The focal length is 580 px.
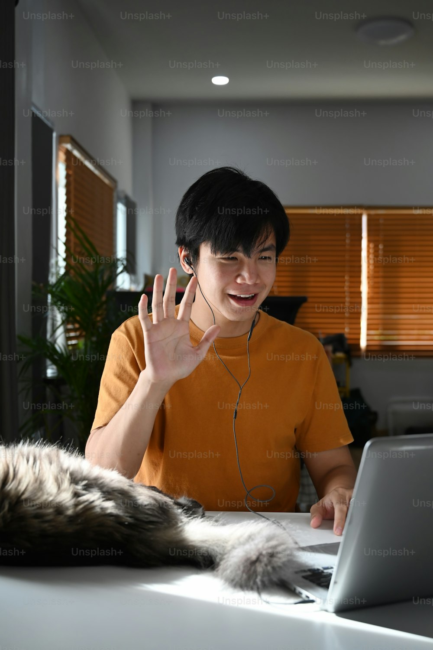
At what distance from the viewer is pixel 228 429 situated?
136cm

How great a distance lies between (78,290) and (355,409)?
11.1 ft

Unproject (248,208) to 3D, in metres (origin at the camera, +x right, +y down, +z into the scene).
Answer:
(0.07, -0.27, 1.33)

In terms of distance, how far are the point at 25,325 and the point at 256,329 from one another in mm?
1743

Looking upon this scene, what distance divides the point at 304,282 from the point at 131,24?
2.89 m

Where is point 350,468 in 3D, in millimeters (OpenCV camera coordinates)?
(307, 330, 1339)

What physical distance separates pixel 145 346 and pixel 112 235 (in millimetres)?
3745

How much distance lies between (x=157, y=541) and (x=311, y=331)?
17.0ft

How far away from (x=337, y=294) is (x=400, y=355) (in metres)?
0.87

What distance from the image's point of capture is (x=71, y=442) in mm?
3082

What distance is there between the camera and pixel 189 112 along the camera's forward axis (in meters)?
5.74

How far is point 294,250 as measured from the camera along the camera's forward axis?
19.2ft

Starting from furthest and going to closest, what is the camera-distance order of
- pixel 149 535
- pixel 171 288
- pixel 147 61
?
pixel 147 61
pixel 171 288
pixel 149 535

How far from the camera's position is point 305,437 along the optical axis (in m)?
1.40

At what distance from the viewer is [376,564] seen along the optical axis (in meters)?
0.65

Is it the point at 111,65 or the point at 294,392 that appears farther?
the point at 111,65

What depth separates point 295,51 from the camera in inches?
176

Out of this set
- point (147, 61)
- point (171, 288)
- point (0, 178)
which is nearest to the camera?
point (171, 288)

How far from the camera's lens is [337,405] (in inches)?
55.6

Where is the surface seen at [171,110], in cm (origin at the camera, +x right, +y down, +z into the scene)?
(-45, -211, 575)

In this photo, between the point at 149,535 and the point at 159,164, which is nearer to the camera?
the point at 149,535

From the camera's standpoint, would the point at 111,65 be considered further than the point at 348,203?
No

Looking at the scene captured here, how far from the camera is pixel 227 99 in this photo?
5523 mm
